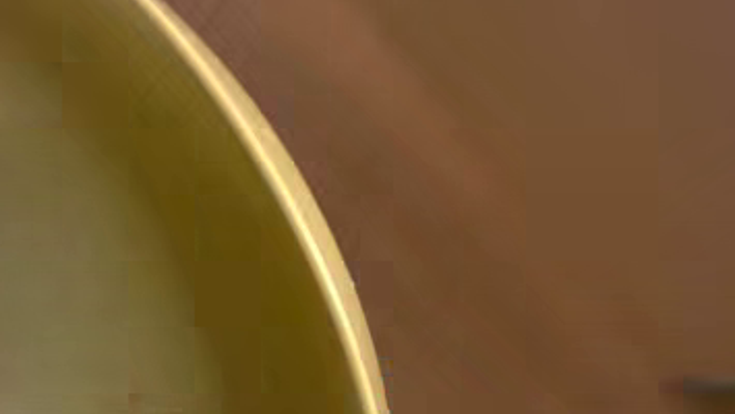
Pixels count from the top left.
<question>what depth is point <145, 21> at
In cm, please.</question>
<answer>about 9.6 cm</answer>
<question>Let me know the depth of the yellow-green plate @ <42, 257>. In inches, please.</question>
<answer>about 4.5 in</answer>
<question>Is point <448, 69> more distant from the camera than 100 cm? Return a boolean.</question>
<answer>false</answer>
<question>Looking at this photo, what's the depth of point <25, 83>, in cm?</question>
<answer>about 10.8 cm</answer>
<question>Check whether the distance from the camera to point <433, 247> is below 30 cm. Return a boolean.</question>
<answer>false</answer>
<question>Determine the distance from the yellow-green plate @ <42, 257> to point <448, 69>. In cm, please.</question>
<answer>about 41.4 cm</answer>
